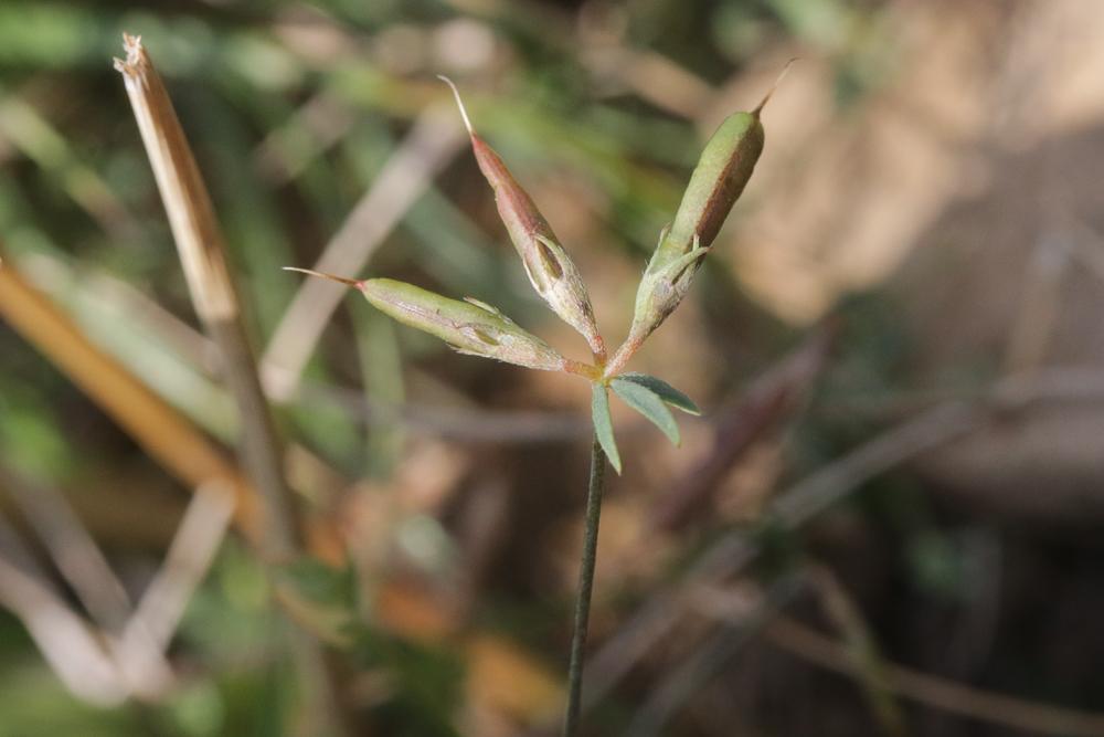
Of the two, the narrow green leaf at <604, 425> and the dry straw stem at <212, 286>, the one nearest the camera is the narrow green leaf.
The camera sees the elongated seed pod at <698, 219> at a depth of 0.074 m.
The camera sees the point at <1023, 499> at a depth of 0.143 m.
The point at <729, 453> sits 0.127 m from the camera.
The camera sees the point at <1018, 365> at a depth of 0.142 m.
